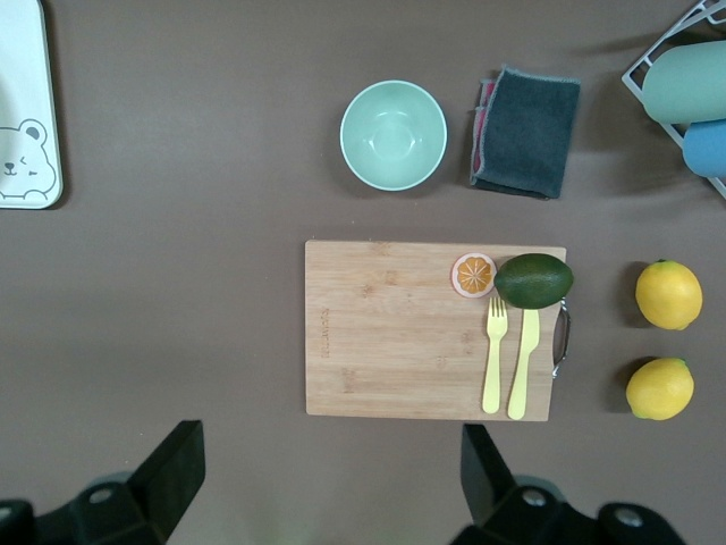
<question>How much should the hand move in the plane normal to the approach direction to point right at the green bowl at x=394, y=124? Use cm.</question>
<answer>Aligning the claw with the green bowl at x=394, y=124 in the end effector's frame takes 4.9 centimetres right and 19.7 centimetres up.</answer>
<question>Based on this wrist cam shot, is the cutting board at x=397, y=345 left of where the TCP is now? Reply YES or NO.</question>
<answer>NO</answer>
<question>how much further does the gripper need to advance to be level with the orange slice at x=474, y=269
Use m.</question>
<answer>Approximately 0.392 metres.</answer>
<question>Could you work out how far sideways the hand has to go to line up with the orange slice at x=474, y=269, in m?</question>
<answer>Roughly 0.151 metres right.</answer>
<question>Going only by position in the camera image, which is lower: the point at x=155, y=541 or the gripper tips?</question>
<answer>In the camera image, the point at x=155, y=541 appears lower than the gripper tips.</answer>
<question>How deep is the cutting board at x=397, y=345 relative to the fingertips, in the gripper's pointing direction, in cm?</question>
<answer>Roughly 40.7 centimetres.</answer>
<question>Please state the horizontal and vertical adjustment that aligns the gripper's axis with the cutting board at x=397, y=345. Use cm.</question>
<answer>The gripper should go 5.6 centimetres right and 8.2 centimetres down.</answer>
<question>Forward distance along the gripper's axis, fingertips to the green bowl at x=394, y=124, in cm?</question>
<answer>39.0 centimetres along the approach axis.</answer>
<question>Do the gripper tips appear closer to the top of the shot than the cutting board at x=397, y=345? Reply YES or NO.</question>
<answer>NO.</answer>
